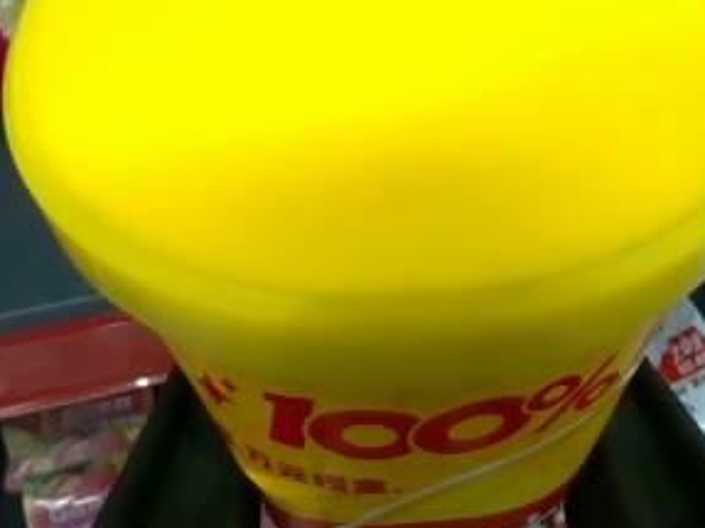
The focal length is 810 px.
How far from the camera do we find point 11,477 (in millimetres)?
721

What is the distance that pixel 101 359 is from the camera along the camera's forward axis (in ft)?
1.160

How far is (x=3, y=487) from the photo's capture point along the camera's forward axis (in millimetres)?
733

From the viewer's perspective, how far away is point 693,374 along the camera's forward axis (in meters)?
0.777

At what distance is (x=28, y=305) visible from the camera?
0.355 m
